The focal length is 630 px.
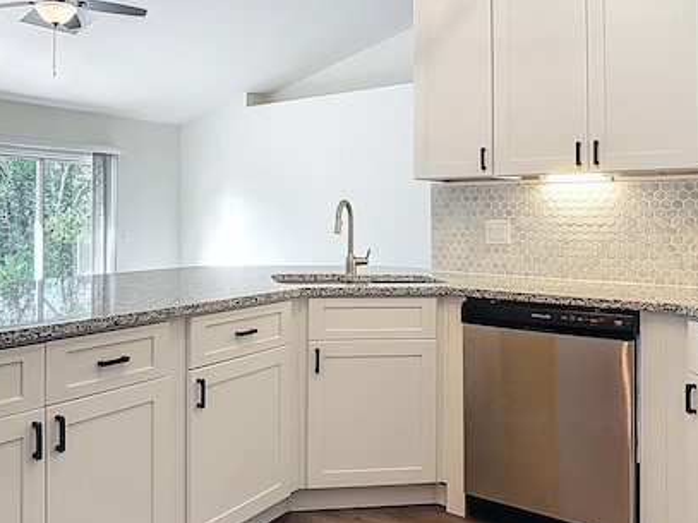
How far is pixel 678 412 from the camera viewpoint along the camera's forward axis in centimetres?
220

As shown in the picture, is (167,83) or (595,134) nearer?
(595,134)

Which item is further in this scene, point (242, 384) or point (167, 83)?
point (167, 83)

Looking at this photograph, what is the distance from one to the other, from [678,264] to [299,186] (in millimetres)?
4448

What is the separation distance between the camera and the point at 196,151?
7434 millimetres

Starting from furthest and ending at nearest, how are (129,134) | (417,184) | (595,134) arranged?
(129,134), (417,184), (595,134)

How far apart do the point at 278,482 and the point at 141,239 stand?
5348 mm

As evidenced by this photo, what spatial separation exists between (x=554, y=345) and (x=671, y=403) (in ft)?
1.26

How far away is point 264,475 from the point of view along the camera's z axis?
236 cm

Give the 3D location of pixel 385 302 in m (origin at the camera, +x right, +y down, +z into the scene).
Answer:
(0.14, 0.16, 2.57)

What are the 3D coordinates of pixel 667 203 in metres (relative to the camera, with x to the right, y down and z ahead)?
(1.26, -0.24, 2.64)

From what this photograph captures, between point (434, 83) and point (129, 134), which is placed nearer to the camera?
point (434, 83)

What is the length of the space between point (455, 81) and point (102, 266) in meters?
5.31

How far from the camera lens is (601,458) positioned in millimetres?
2301

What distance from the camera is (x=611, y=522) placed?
7.56 ft

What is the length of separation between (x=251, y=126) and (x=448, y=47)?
4489 mm

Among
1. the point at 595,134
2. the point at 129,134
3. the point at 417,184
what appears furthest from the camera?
the point at 129,134

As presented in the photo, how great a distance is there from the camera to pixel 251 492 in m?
2.30

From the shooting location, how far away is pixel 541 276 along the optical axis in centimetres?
289

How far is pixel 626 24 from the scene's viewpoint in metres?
2.37

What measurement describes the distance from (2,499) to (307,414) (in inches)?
49.5

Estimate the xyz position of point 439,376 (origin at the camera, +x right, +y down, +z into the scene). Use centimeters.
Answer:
(36, 46, 263)

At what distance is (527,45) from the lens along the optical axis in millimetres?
2552
